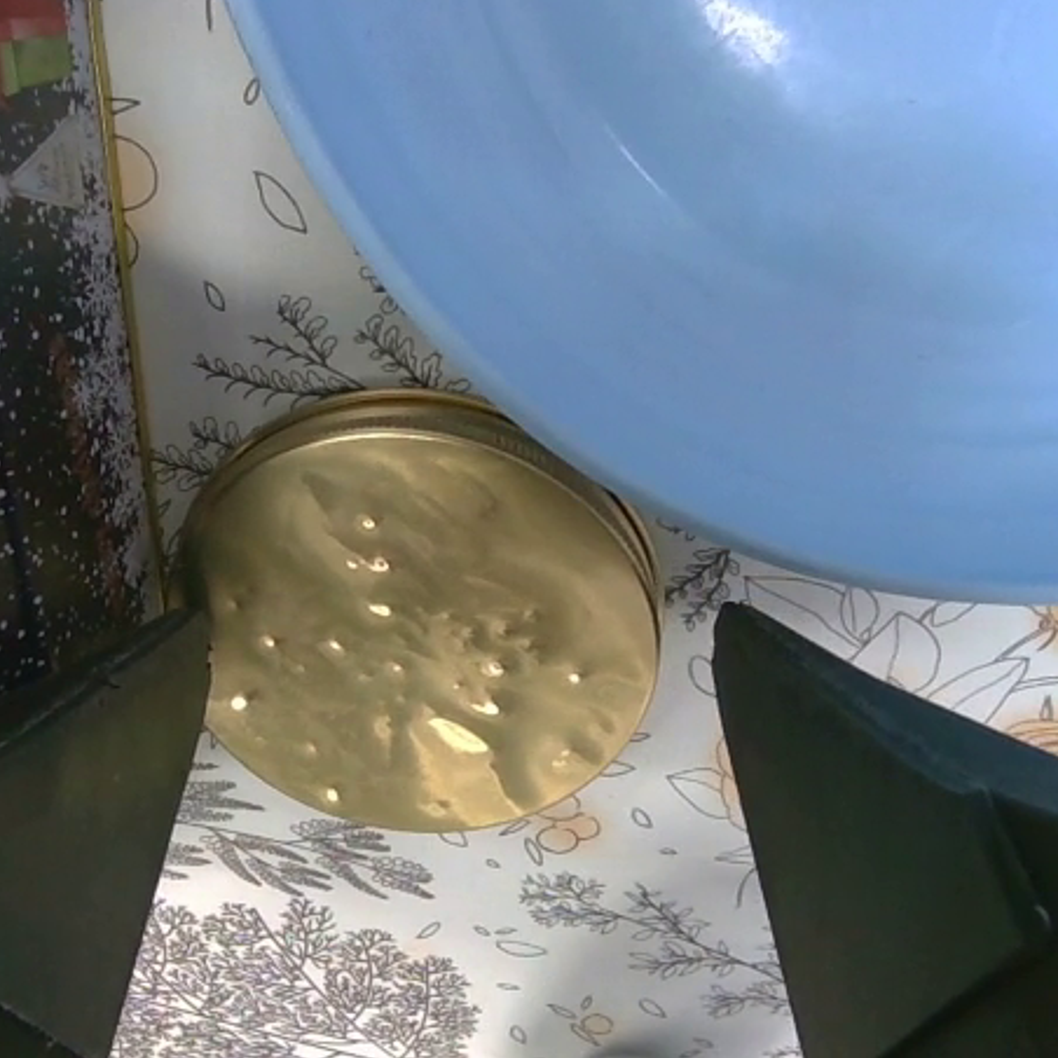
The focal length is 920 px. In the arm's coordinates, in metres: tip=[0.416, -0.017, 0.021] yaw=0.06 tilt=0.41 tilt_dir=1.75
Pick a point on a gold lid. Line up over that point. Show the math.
Gold lid: pixel (429, 602)
Spot straight below the gripper: (460, 627)
Offset right in the picture ≈ -0.003 m
Offset up in the picture ≈ 0.010 m
Picture right, in the arm's axes = (cos(yaw), sin(yaw)) = (cos(0.06), sin(0.06)) = (0.998, 0.060)
Picture up, in the arm's axes = (-sin(yaw), cos(yaw)) = (-0.060, 0.998)
Move = offset right * picture right + offset up * picture up = -0.003 * (0.998, 0.060) + 0.010 * (-0.060, 0.998) = (-0.004, 0.010) m
Goal = tip + move = (0.416, -0.017) + (-0.004, 0.010) = (0.412, -0.007) m
Distance to move = sqrt((-0.004)^2 + 0.010^2) = 0.011 m
Already lined up (within 0.02 m)? 0.011 < 0.02, so yes
